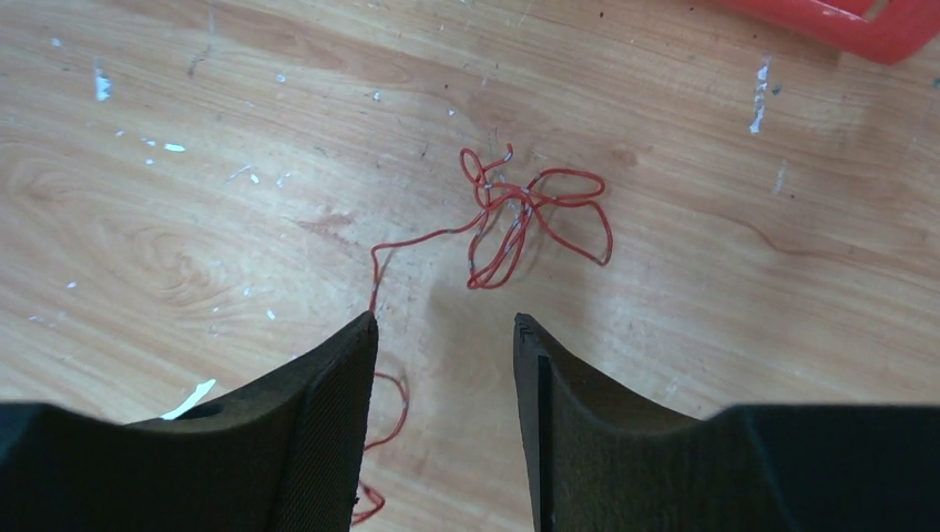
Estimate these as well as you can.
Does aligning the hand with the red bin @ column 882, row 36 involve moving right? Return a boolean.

true

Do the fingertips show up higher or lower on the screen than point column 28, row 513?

In the picture, the fingertips appear higher than point column 28, row 513.

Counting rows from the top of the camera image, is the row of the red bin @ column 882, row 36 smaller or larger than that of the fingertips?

The row number is smaller for the red bin @ column 882, row 36.

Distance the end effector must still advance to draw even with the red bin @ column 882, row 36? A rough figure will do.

4 centimetres more.

